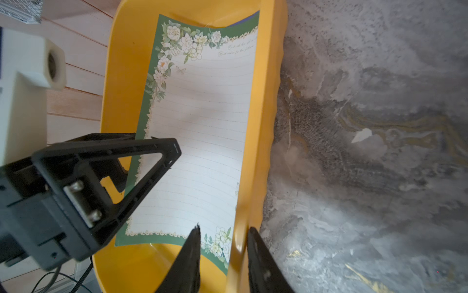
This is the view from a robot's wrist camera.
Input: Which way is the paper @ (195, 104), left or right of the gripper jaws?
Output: left
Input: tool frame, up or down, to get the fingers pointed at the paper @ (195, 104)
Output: up
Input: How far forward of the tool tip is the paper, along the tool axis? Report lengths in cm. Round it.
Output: 13 centimeters
